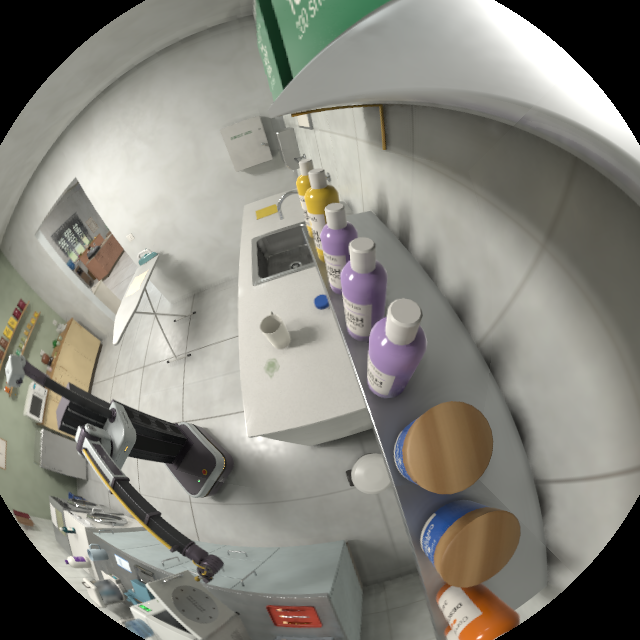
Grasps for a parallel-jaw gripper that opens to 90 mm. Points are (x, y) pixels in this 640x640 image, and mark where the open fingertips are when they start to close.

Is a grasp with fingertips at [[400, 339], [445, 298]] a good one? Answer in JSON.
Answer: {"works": false, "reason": "finger_hits_object"}

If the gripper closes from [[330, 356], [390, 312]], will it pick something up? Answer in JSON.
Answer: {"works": false, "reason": "slips"}

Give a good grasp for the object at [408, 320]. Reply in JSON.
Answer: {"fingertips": [[367, 324], [431, 348]]}

